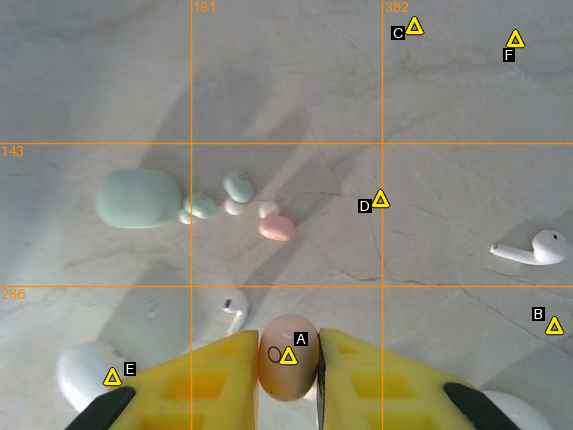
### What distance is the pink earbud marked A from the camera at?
8.2 cm from the camera.

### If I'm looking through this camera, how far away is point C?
It's roughly 20.1 cm from the lens.

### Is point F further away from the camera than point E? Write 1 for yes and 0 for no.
0

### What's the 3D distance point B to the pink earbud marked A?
Just about 16.9 cm.

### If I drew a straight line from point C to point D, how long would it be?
Looks like 10.2 cm.

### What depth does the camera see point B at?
Point B sits about 17.8 cm away.

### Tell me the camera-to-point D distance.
Looks like 20.7 cm.

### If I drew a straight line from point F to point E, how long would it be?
Around 32.4 cm.

